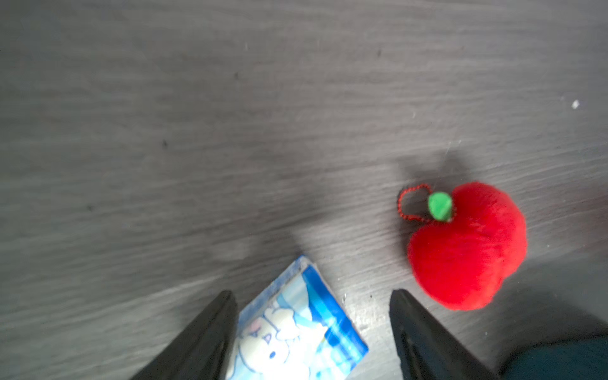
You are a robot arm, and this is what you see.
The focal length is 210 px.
Is the red plush apple less than 60 millimetres away from the gripper tips or not? Write 1 for yes and 0 for no.
Answer: 0
How much up or down, in gripper terms, separates the jaws' aim from the light blue pack? I need it in mm.
Answer: The up/down offset of the light blue pack from the tool axis, in the end effector's frame, is 8 millimetres down.
